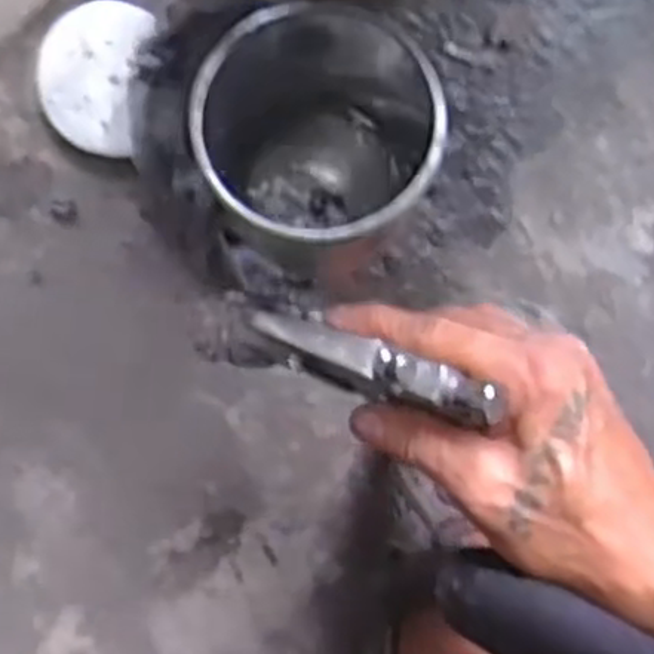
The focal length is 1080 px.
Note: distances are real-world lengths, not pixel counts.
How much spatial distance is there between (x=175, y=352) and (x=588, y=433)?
0.855 feet

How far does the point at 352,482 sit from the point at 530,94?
23.9 centimetres

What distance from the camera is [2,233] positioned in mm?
558

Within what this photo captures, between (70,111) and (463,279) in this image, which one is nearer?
(70,111)

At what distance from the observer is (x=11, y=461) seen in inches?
22.74

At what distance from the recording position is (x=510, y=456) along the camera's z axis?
0.40 m

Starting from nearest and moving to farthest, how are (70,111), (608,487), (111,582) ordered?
(608,487) < (70,111) < (111,582)

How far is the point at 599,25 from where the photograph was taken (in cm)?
60.3

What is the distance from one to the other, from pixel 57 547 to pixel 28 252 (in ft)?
0.53

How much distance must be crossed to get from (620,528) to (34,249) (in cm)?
32.7

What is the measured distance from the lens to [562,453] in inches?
15.55

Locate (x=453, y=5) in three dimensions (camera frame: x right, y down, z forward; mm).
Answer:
(70, -177, 583)

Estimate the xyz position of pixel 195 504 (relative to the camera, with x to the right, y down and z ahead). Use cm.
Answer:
(-7.3, 9.7, 60.3)

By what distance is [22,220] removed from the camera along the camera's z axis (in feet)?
1.83

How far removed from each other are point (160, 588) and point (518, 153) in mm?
313

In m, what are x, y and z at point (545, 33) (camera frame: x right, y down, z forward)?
(0.123, -0.165, 0.598)

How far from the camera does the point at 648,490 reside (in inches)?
15.93

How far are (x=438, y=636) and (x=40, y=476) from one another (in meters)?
0.22

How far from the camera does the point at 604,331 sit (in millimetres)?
636

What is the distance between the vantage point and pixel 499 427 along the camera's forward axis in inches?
15.94

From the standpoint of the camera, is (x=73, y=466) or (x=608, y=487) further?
(x=73, y=466)

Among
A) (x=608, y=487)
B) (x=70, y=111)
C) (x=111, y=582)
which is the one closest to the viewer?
(x=608, y=487)

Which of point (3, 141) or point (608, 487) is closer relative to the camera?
point (608, 487)
